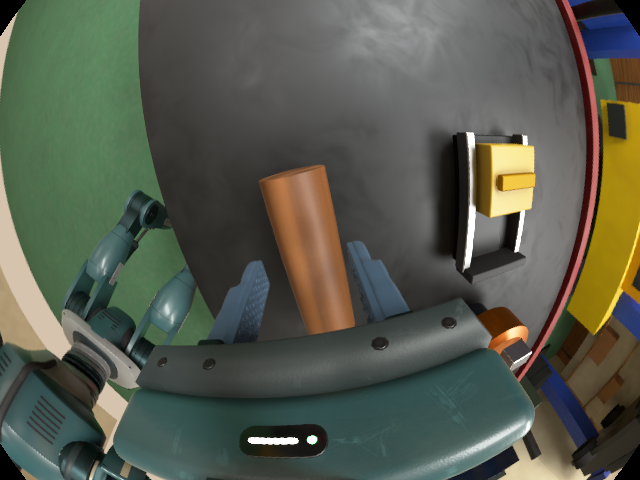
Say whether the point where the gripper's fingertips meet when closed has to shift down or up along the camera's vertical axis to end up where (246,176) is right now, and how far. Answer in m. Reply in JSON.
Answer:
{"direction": "up", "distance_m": 0.078}

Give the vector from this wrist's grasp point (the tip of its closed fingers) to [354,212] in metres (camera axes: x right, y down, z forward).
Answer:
(0.044, -0.044, 0.076)

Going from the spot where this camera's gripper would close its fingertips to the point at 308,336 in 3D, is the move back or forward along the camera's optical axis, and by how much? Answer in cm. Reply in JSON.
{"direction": "back", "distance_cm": 8.9}

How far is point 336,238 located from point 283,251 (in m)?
0.046

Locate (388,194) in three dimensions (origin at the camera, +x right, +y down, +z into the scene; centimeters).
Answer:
(7.0, -4.6, 22.2)

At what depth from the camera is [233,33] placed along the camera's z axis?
147 millimetres

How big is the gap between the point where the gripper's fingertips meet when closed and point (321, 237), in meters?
0.035

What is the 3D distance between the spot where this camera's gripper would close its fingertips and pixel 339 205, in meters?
0.093

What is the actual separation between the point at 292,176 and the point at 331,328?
5.82 inches

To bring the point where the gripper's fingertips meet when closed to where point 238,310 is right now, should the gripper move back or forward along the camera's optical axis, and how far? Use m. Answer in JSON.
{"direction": "back", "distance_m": 0.050}

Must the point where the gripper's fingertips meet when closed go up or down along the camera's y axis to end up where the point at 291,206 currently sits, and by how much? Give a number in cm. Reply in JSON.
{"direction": "up", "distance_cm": 4.1}

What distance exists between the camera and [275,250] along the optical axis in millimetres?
239

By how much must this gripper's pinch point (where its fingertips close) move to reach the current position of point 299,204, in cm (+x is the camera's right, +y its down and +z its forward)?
(-0.6, -4.2, 1.4)

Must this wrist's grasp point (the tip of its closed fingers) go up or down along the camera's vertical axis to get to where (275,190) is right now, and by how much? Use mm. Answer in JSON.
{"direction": "up", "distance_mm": 53}

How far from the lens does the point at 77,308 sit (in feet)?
1.166

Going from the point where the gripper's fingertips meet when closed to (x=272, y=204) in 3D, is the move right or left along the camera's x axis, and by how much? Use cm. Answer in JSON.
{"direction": "left", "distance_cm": 2.7}

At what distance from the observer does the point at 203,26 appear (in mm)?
138

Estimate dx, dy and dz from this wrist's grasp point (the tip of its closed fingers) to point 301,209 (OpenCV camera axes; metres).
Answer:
(-0.005, -0.039, 0.015)

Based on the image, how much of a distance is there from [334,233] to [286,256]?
0.146ft

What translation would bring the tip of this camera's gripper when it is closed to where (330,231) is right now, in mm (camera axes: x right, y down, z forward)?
(18, -23, 33)
